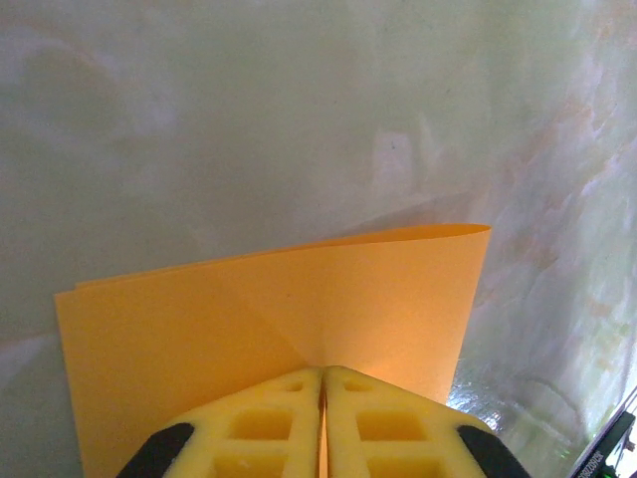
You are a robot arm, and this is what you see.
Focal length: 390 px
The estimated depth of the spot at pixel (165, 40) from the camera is 5.4 centimetres.
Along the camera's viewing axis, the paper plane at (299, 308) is 8.2 centimetres out.
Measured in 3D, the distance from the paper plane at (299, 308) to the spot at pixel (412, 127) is 4.8 centimetres.
